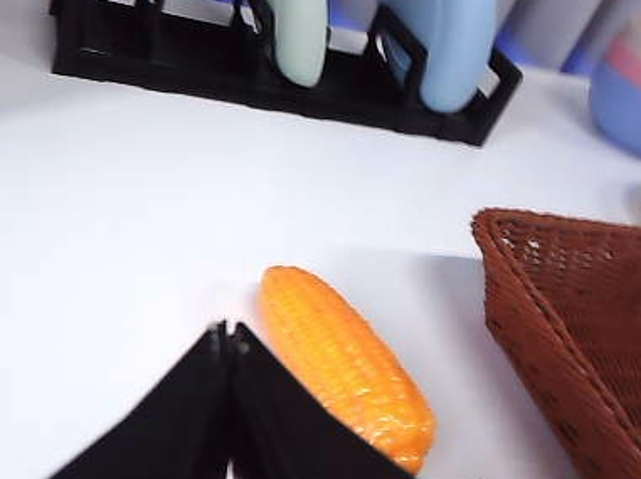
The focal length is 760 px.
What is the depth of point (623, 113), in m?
0.799
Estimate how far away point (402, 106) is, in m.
0.686
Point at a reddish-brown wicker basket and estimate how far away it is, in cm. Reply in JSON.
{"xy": [625, 331], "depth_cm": 50.4}
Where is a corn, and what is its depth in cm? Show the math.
Location: (325, 343)
Edge pixels: (263, 282), (428, 447)
Apparent span = √((428 - 263)² + (447 - 282)²) = 233 px
Physical span ≈ 12.3 cm
Distance from the camera = focal length · physical span / apparent span = 760 · 12.3 / 233 = 40.1 cm
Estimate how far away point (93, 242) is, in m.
0.449
